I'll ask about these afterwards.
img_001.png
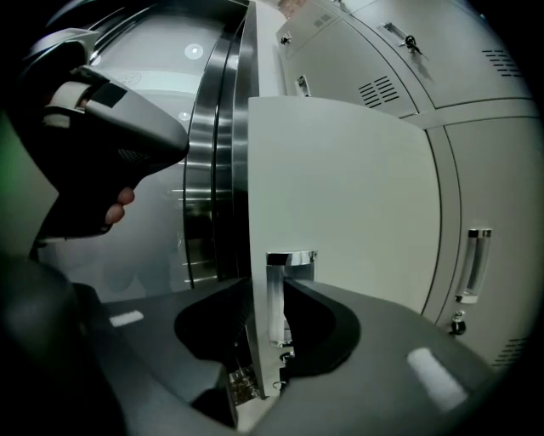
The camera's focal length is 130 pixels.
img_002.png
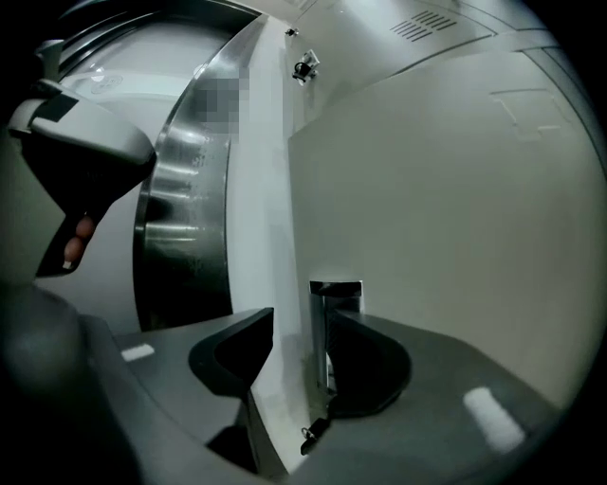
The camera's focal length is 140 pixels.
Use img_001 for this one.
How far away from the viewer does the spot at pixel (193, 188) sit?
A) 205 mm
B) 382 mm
B

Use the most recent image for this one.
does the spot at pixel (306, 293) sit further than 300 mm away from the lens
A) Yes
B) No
B

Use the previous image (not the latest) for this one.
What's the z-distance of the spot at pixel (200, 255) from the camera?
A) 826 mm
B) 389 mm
B

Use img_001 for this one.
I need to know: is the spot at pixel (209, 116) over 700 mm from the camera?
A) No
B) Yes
A

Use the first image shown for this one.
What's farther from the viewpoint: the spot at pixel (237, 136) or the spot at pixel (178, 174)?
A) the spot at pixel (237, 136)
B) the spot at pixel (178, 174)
B

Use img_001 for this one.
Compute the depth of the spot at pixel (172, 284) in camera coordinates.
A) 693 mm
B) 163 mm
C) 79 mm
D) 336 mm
D

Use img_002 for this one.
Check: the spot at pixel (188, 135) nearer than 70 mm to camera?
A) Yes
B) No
B

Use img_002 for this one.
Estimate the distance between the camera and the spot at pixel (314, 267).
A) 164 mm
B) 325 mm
A

